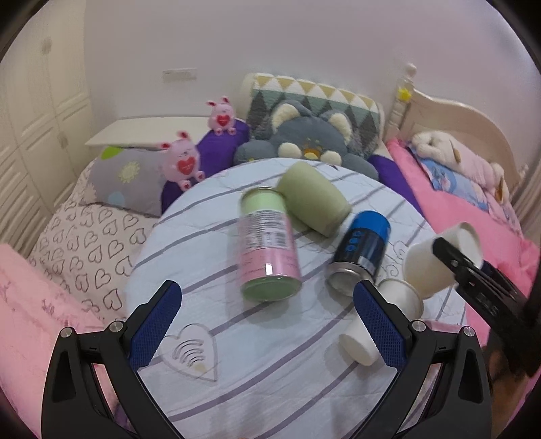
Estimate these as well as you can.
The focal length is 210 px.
Which is closer to where the photo was taken from, the table at pixel 270,354 or the spot at pixel 172,231? Tell me briefly.

The table at pixel 270,354, I think.

I need to know if the olive-green cup at pixel 312,199 is closer than 20 centimeters to the camera. Return a boolean.

False

Depth order question: does the blue can at pixel 358,250 come after the spot at pixel 425,248 going away from the camera? Return a boolean.

True

Say whether the pink-green can at pixel 266,246 sits closer to the lens than the spot at pixel 146,253 does. Return a boolean.

True

nearer the camera? the spot at pixel 327,340 or the spot at pixel 354,168
Answer in a sentence.

The spot at pixel 327,340 is closer to the camera.

Depth of the spot at pixel 130,299 from the viewer (cm)? Tell me briefly.

Close to 20.0 centimeters.

From the spot at pixel 354,168, how far is the olive-green cup at pixel 312,199 (cm)? Answer in a sentence.

That's roughly 62.0 centimeters.

